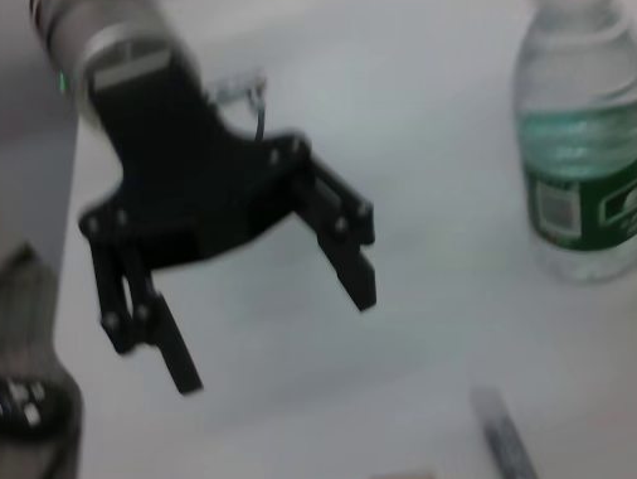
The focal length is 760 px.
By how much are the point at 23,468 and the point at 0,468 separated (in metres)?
0.05

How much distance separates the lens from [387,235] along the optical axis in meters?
0.45

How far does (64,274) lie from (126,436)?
144mm

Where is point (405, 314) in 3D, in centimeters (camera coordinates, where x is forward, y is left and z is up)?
(40.9, -4.7, -4.0)

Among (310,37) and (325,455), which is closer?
(325,455)

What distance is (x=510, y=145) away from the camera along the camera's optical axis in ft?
1.55

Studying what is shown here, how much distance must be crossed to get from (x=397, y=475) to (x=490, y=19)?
14.12 inches

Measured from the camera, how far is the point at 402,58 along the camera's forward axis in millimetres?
565

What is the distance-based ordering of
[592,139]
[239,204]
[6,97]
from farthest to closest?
[6,97]
[592,139]
[239,204]

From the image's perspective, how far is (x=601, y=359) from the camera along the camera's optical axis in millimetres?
360

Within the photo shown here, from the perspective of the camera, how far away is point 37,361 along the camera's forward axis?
1472 mm

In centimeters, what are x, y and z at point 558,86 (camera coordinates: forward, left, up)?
(31.1, -9.9, 6.3)

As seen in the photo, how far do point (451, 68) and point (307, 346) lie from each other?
0.791 feet

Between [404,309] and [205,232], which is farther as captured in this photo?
[404,309]

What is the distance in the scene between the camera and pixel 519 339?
38.0cm

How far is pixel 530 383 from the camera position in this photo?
1.189ft

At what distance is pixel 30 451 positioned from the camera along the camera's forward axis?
1366mm

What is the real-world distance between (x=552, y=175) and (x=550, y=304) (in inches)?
3.13

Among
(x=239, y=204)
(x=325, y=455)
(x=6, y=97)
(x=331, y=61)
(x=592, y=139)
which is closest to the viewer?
(x=239, y=204)

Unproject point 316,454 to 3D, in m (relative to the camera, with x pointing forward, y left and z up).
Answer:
(0.370, 0.001, -0.104)

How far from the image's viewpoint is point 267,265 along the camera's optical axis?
1.519 feet

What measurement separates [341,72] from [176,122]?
296mm

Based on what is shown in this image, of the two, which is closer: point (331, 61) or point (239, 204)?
point (239, 204)
